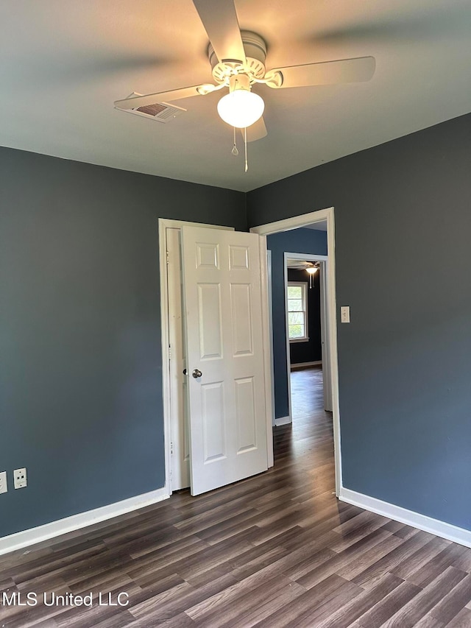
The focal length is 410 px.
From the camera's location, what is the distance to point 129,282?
3049 mm

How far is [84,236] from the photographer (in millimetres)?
2855

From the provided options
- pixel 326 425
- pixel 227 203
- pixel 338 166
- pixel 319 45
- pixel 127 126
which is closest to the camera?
pixel 319 45

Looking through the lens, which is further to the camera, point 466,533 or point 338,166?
point 338,166

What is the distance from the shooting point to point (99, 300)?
9.54ft

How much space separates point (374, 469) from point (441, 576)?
77 centimetres

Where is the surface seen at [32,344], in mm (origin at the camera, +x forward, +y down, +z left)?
(2637, 193, 1299)

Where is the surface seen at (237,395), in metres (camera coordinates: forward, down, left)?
(3.40, 0.67, -0.02)

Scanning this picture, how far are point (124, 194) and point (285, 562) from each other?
262 cm

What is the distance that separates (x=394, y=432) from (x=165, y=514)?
5.51 feet

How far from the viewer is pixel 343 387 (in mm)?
3000

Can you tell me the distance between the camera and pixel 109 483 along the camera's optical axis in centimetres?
291

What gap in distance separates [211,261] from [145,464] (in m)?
1.63

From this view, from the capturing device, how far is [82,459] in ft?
9.21

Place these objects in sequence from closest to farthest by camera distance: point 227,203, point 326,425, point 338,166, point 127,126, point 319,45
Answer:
point 319,45, point 127,126, point 338,166, point 227,203, point 326,425

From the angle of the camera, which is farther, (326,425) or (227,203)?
(326,425)

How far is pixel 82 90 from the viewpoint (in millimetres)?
1938

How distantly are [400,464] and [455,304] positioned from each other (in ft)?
3.57

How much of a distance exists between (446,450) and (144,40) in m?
2.61

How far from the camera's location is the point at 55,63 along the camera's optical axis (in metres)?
1.71

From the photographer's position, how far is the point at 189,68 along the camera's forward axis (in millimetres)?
1792

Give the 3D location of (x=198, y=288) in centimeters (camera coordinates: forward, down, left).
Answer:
(318, -20, 29)

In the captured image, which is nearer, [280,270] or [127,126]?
[127,126]
